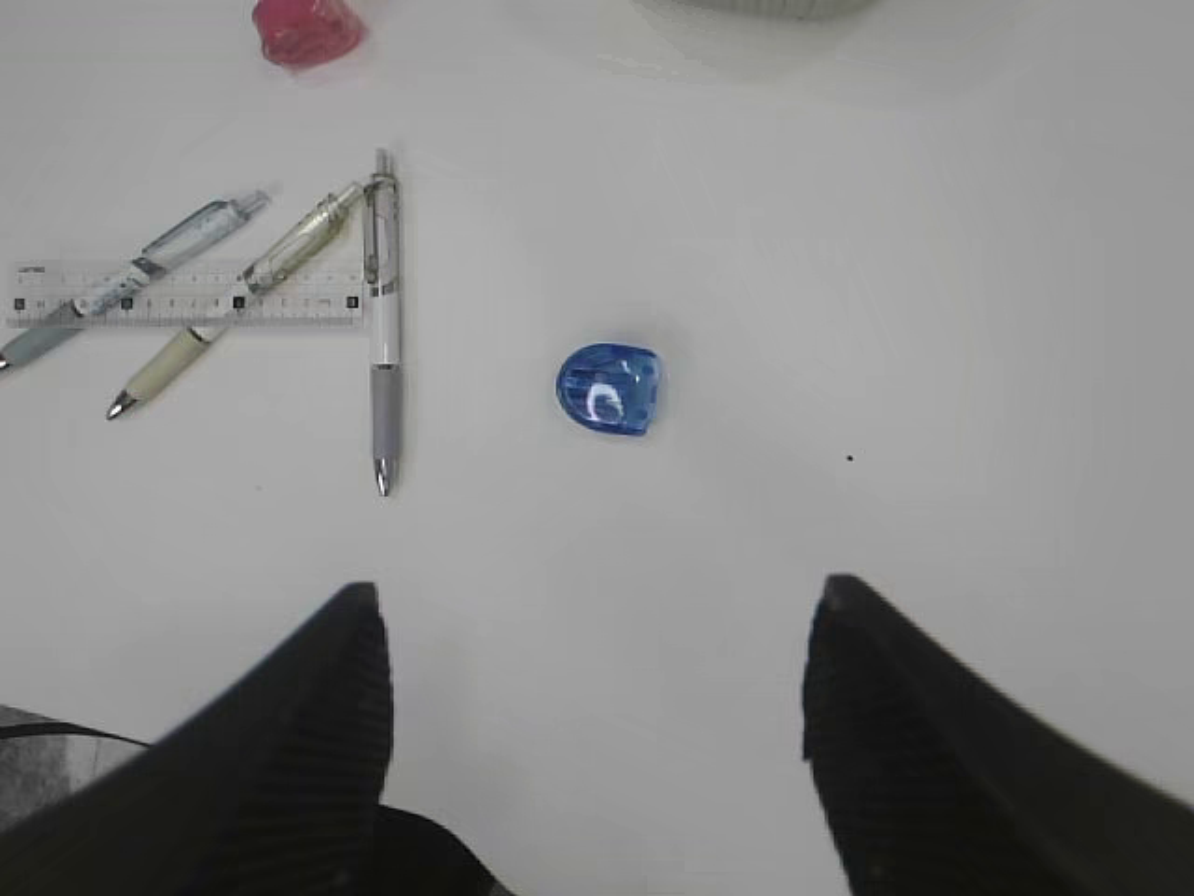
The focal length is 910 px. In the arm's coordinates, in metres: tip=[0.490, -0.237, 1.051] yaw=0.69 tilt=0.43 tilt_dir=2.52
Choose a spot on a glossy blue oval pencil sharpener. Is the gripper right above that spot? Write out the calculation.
Glossy blue oval pencil sharpener: at (607, 387)
Going straight down, the gripper lands at: (651, 465)
Error right in the image ≈ -0.017 m
Error up in the image ≈ 0.032 m
Image right, in the arm's axes = (cos(yaw), sin(yaw)) = (cos(0.69), sin(0.69)) = (0.771, 0.637)
Image up, in the arm's axes = (-sin(yaw), cos(yaw)) = (-0.637, 0.771)
Move = error right × image right + error up × image up = -0.017 × (0.771, 0.637) + 0.032 × (-0.637, 0.771) = (-0.033, 0.014) m
Target = tip + move = (0.490, -0.237) + (-0.033, 0.014) = (0.457, -0.223) m
Length of the move = √((-0.033)² + 0.014²) = 0.036 m
Lined up (within 0.02 m)? 0.036 ≥ 0.02, so no
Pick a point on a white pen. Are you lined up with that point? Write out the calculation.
White pen: at (383, 243)
Going straight down, the gripper lands at: (651, 465)
Error right in the image ≈ -0.115 m
Error up in the image ≈ 0.095 m
Image right, in the arm's axes = (cos(yaw), sin(yaw)) = (cos(0.69), sin(0.69)) = (0.771, 0.637)
Image up, in the arm's axes = (-sin(yaw), cos(yaw)) = (-0.637, 0.771)
Move = error right × image right + error up × image up = -0.115 × (0.771, 0.637) + 0.095 × (-0.637, 0.771) = (-0.149, 0.000) m
Target = tip + move = (0.490, -0.237) + (-0.149, 0.000) = (0.341, -0.237) m
Length of the move = √((-0.149)² + 0.000²) = 0.149 m
Lined up (within 0.02 m)? 0.149 ≥ 0.02, so no
